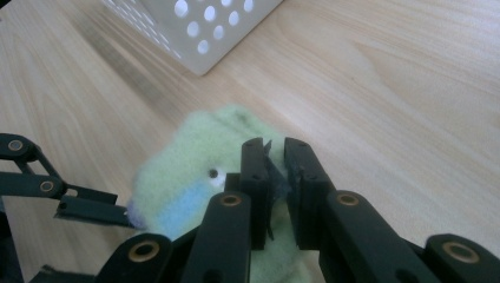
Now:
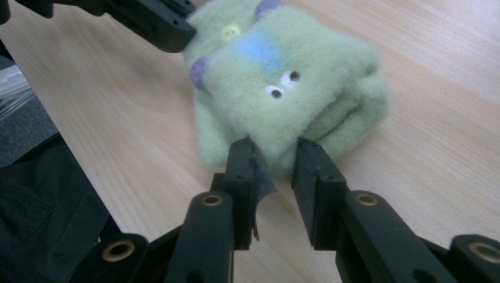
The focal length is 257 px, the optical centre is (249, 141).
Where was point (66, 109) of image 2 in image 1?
[26, 224]
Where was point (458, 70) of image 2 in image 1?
[431, 203]
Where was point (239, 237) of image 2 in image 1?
on the gripper
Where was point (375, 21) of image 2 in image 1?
[337, 124]
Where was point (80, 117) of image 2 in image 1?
[36, 235]
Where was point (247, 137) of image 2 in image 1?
moved
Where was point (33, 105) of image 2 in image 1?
hidden
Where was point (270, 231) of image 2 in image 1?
out of view
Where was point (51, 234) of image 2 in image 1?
out of view
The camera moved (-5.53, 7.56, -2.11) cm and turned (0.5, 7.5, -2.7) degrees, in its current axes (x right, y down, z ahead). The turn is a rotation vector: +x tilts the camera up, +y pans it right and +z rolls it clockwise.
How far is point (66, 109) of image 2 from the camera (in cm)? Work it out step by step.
Match in image 1: (26, 224)
Lens distortion: small
With the camera's turn undone = (26, 224) rotated by (-0.5, -7.5, 2.7) degrees = (-46, 225)
Disparity in y = 225 - 109 = 116 px
Pixels from centre = 225 - 141 = 84 px
Depth = (focal length × move down - pixels from centre × move ahead) / disparity = (257 × 7.56 - 84 × (-2.11)) / 116 = (1942.92 - (-177.24)) / 116 = 2120.16 / 116 = 18.3 cm
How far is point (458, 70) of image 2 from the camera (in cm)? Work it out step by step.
Match in image 1: (431, 203)
Lens distortion: small
With the camera's turn undone = (431, 203) rotated by (-0.5, -7.5, 2.7) degrees = (382, 208)
Disparity in y = 208 - 70 = 138 px
Pixels from centre = 208 - 141 = 67 px
Depth = (focal length × move down - pixels from centre × move ahead) / disparity = (257 × 7.56 - 67 × (-2.11)) / 138 = (1942.92 - (-141.37)) / 138 = 2084.29 / 138 = 15.1 cm
